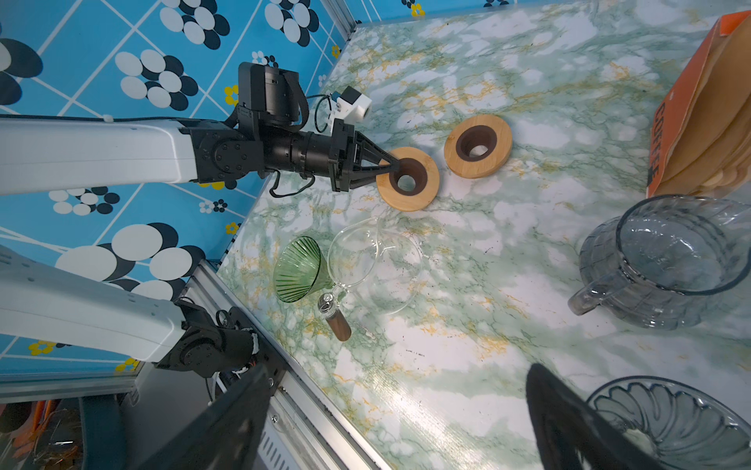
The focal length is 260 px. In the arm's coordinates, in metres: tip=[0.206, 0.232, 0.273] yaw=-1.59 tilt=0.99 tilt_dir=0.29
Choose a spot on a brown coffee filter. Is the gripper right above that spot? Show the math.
Brown coffee filter: pixel (486, 131)
Going straight down, the gripper lands at: (489, 369)
Gap right in the picture ≈ 0.046 m
Gap up in the picture ≈ 0.298 m
Picture right, in the arm's axes = (cos(yaw), sin(yaw)) = (cos(-1.59), sin(-1.59)) = (-0.019, -1.000)
Picture up, in the arm's axes = (-sin(yaw), cos(yaw)) = (1.000, -0.019)
Move = gap right × picture right + gap up × picture up = 0.046 × (-0.019, -1.000) + 0.298 × (1.000, -0.019) = (0.297, -0.052) m
Target = tip + move = (0.206, 0.232) + (0.297, -0.052) = (0.503, 0.180) m
Distance to move = √(0.297² + (-0.052)²) = 0.302 m
Lined up (within 0.02 m)? 0.302 ≥ 0.02, so no
